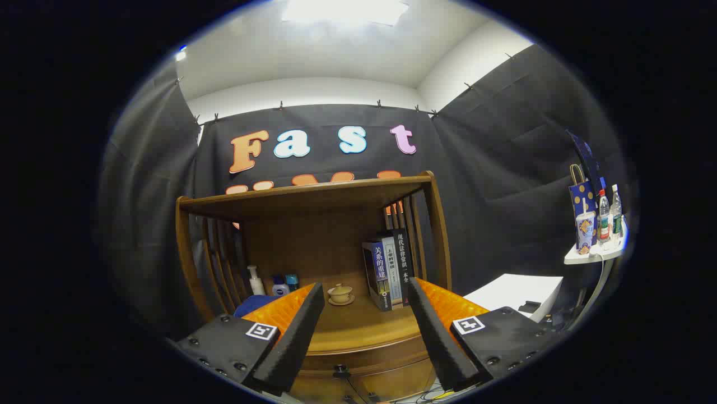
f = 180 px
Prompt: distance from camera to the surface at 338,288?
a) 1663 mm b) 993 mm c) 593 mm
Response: c

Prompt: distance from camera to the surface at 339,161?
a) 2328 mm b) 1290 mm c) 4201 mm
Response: b

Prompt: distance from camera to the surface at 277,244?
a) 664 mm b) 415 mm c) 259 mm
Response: a

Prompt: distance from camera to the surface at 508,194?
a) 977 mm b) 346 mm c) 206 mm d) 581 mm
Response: a

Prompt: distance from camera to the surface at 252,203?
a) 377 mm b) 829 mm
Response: a

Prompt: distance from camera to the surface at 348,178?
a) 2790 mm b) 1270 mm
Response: b

